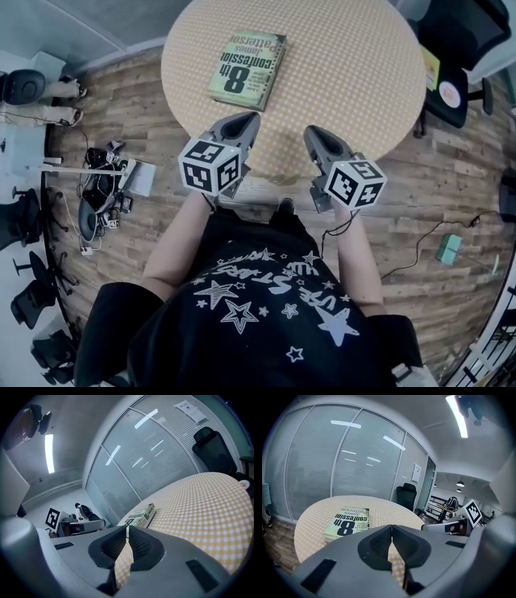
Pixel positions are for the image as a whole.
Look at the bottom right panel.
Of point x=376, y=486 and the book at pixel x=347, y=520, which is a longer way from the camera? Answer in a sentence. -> Comparing the book at pixel x=347, y=520 and point x=376, y=486, the more distant object is point x=376, y=486.
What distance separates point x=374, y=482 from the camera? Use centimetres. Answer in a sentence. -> The range from the camera to point x=374, y=482 is 102.0 cm.
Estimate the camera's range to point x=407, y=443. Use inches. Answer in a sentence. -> Point x=407, y=443 sits 43.6 in from the camera.
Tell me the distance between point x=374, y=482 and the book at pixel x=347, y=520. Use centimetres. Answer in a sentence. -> A string stretched from point x=374, y=482 to the book at pixel x=347, y=520 would measure 87.5 cm.
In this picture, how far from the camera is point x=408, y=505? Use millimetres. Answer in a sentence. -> The estimated depth of point x=408, y=505 from the camera is 1333 mm.
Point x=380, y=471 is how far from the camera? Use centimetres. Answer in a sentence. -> The camera is separated from point x=380, y=471 by 102.4 cm.
